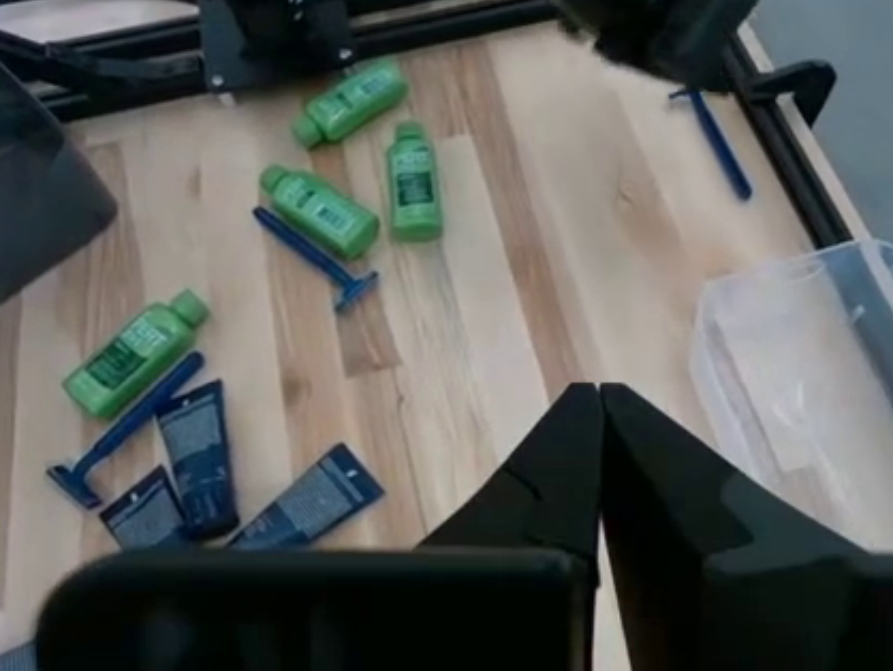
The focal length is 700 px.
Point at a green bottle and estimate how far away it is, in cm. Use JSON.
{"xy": [154, 340], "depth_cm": 46.7}
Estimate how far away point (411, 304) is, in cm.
50.8
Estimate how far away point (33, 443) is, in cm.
45.9
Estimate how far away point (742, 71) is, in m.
0.590
